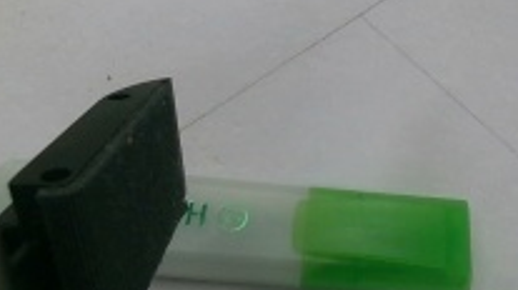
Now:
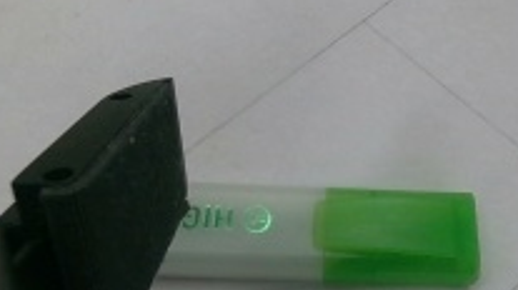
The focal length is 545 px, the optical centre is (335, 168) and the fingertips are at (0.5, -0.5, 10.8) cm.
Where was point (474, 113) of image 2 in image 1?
[471, 116]
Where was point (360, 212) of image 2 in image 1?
[345, 215]
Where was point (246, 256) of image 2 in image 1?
[220, 256]
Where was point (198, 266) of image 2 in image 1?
[170, 265]
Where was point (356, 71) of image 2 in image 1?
[349, 66]
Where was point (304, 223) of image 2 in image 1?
[283, 224]
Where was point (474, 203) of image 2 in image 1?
[467, 211]
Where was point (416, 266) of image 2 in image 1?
[403, 275]
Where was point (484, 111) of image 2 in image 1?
[482, 114]
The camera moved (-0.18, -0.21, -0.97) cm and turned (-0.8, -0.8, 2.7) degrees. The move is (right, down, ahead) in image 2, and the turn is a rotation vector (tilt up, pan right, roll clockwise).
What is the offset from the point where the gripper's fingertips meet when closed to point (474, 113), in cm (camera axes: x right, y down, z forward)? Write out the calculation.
In image 1: (471, 116)
Lens distortion: small
Without the rotation = (471, 116) rotated by (0.8, 0.8, -2.7) degrees = (477, 102)
Disparity in y = 102 - 113 = -11 px
Pixels from centre = 102 - 168 = -66 px
Depth = (focal length * move down - pixels from centre * move ahead) / disparity = (545 * (-0.21) - (-66) * (-0.97)) / (-11) = (-114.45 - 64.02) / (-11) = -178.47 / (-11) = 16.2 cm
Right of the camera = (x - centre x) * depth / focal length = (474 - 335) * 16.2 / 545 = 4.1 cm
Down from the camera = (y - centre y) * depth / focal length = (113 - 168) * 16.2 / 545 = -1.6 cm
From the fingertips = (right, down, depth) - fingertips = (4.1, -1.6, 16.2) - (0.5, -0.5, 10.8) = (3.6, -1.1, 5.4) cm
Would closing now pinch that exact spot? no
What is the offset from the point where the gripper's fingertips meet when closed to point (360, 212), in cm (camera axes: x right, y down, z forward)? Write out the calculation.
In image 1: (345, 215)
Lens distortion: small
Without the rotation = (345, 215) rotated by (0.8, 0.8, -2.7) degrees = (355, 207)
Disparity in x = 355 - 360 = -5 px, too small to triangulate
Estimated depth ~ 14.3 cm
Right of the camera = (x - centre x) * depth / focal length = (360 - 335) * 14.3 / 545 = 0.7 cm
Down from the camera = (y - centre y) * depth / focal length = (212 - 168) * 14.3 / 545 = 1.2 cm
From the fingertips = (right, down, depth) - fingertips = (0.7, 1.2, 14.3) - (0.5, -0.5, 10.8) = (0.2, 1.7, 3.5) cm
Would closing now pinch that exact spot? no
